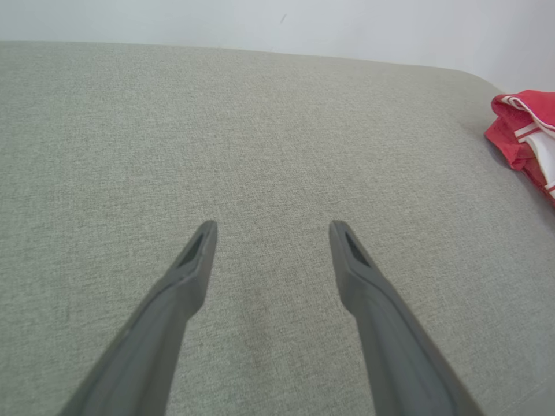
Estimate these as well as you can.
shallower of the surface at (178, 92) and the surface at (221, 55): the surface at (178, 92)
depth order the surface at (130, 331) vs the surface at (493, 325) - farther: the surface at (493, 325)
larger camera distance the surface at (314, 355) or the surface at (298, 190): the surface at (298, 190)
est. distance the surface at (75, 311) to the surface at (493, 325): 26.7 centimeters
